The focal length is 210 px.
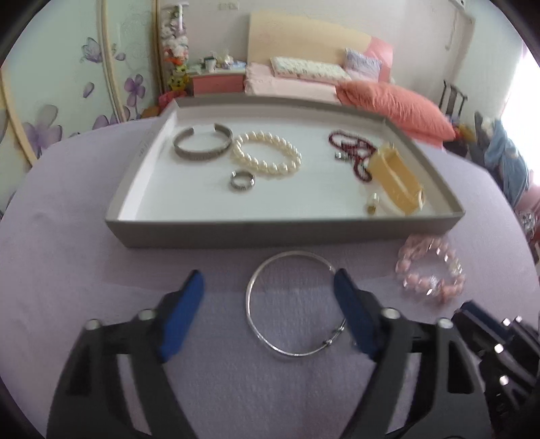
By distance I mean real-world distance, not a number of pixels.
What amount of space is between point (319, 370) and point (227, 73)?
1851 mm

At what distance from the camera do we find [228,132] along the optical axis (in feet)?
0.724

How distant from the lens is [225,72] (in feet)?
4.463

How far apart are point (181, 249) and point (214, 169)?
0.086m

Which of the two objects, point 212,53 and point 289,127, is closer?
point 289,127

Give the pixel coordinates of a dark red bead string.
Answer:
[353,149]

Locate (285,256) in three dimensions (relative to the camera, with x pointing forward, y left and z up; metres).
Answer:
(0.145, -0.012, -0.026)

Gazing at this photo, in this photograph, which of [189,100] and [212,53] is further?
[212,53]

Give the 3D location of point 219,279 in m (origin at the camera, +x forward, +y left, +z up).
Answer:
(0.130, 0.033, -0.039)

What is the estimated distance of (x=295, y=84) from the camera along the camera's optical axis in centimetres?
123.5

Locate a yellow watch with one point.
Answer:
(397, 179)

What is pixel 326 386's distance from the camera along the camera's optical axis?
0.303ft

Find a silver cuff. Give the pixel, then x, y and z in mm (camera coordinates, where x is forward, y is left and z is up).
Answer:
(203, 145), at (212, 73, 83)

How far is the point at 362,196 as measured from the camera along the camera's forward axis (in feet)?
0.619

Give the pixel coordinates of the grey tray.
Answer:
(284, 230)

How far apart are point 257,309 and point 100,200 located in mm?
184

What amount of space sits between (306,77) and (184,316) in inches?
67.42

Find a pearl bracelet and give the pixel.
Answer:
[268, 154]

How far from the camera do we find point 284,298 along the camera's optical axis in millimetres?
127

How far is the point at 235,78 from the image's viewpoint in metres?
1.416

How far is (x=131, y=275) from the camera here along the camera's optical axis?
0.400 feet

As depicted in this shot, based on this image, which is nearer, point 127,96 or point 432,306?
point 432,306

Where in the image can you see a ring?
[242, 181]
